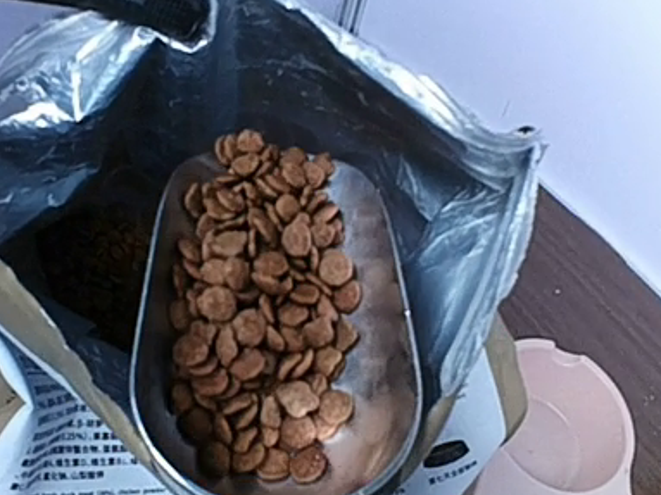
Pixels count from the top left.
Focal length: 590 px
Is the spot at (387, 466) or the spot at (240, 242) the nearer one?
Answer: the spot at (387, 466)
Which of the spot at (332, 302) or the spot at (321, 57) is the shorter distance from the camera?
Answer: the spot at (332, 302)
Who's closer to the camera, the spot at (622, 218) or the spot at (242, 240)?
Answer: the spot at (242, 240)
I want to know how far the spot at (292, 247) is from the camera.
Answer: 138 millimeters
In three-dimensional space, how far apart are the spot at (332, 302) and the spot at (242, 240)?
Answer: 26 millimeters
